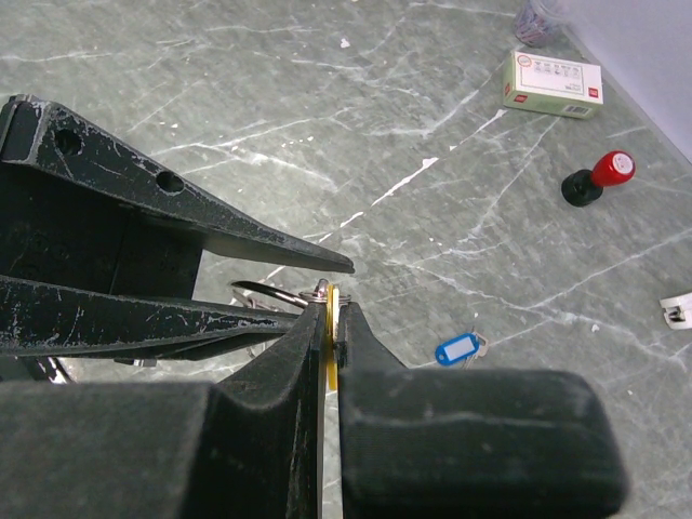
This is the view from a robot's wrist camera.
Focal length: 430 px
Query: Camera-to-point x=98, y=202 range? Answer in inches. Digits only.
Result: 5.8
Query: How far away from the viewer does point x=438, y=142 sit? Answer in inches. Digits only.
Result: 19.5
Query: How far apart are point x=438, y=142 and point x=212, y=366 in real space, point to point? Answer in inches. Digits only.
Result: 13.5
